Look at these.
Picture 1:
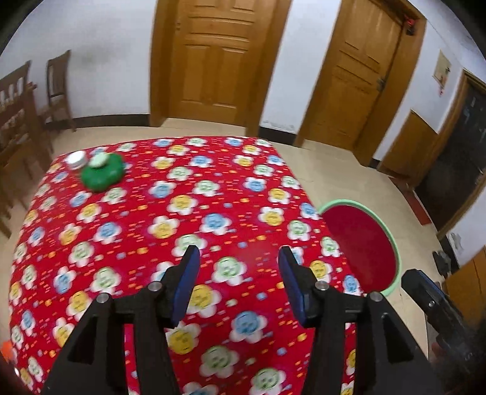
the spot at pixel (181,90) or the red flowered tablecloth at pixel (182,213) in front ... the red flowered tablecloth at pixel (182,213)
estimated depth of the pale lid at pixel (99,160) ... 25.6 centimetres
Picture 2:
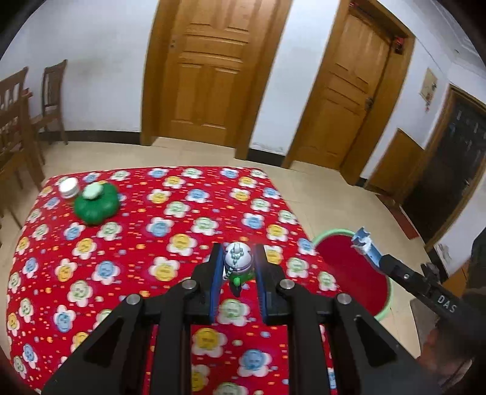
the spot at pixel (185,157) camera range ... 148.9 centimetres
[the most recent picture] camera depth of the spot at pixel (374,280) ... 35.5 centimetres
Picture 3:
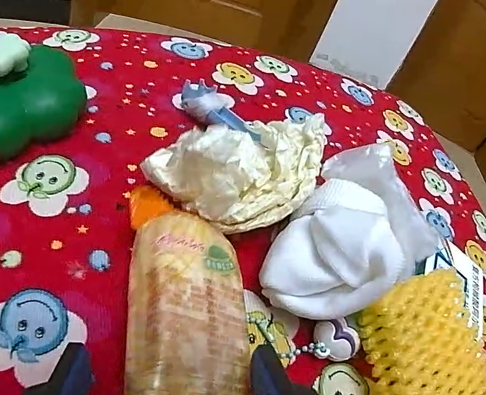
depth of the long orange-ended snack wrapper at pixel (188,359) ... 10.2 centimetres
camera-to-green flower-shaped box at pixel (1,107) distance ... 14.9 centimetres
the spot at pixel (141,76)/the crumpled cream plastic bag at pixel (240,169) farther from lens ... the spot at pixel (141,76)
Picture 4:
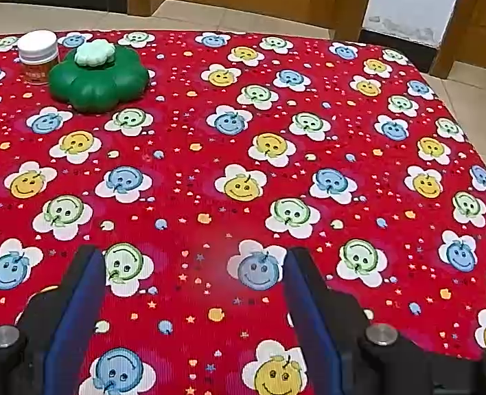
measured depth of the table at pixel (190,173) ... 31.7 centimetres
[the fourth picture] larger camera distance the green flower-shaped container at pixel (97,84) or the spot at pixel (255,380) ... the green flower-shaped container at pixel (97,84)
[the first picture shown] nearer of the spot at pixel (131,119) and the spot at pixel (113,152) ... the spot at pixel (113,152)
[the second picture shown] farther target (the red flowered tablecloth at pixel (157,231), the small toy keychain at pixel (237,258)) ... the red flowered tablecloth
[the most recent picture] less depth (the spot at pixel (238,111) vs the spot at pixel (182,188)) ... the spot at pixel (182,188)
